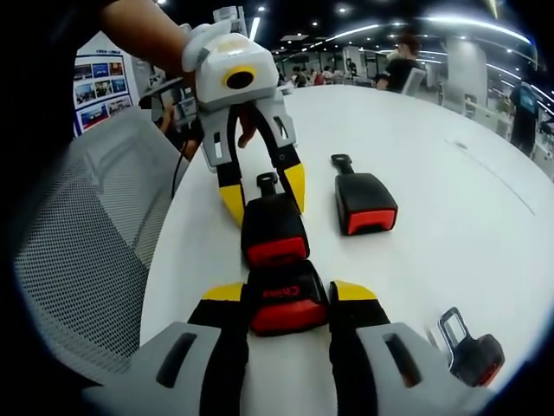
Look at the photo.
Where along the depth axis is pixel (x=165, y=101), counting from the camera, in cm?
196.2 centimeters.
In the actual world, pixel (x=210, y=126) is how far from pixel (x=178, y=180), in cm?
22.1 centimeters.
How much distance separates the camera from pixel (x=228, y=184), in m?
0.171 meters.
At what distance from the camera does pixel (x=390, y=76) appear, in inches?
36.9 inches.
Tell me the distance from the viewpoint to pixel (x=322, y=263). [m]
0.146 meters.
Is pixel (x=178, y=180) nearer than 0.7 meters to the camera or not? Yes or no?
Yes.
